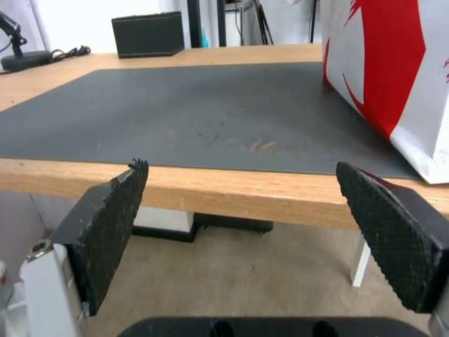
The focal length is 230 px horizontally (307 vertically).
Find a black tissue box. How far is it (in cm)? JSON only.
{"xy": [142, 35], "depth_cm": 74.4}
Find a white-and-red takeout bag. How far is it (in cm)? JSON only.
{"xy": [386, 47], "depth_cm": 20.8}
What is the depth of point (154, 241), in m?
1.312
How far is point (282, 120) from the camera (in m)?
0.314
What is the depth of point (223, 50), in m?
0.771
